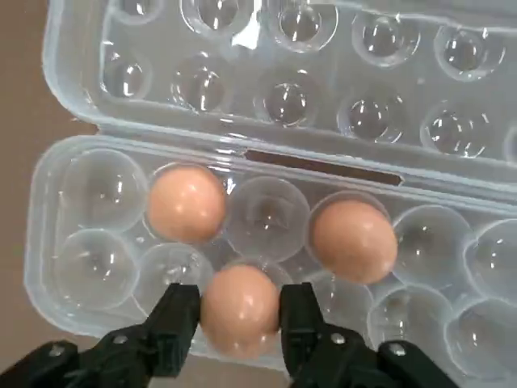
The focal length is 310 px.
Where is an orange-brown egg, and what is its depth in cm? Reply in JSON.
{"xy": [187, 196], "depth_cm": 15.6}
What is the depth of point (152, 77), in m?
0.179
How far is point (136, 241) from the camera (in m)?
0.185
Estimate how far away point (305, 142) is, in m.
0.175
